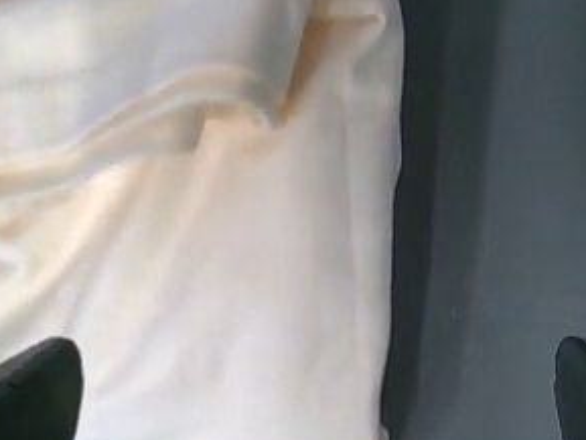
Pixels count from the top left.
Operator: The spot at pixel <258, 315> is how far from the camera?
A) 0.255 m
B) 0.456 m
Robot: A
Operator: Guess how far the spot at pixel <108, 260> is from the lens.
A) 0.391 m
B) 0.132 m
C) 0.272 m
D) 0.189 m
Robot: C
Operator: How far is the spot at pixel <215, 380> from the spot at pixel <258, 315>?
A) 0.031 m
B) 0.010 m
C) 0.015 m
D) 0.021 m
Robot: A
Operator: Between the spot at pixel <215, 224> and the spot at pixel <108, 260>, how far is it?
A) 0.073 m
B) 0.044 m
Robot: B
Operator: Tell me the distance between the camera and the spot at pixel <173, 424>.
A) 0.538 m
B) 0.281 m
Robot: B
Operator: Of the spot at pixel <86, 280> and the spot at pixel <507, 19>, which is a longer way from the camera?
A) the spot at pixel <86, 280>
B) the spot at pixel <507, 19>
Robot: A
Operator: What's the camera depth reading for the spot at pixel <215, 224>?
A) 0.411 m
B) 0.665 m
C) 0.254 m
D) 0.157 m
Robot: C
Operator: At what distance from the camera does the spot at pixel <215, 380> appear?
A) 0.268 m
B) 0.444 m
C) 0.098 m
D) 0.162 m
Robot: A
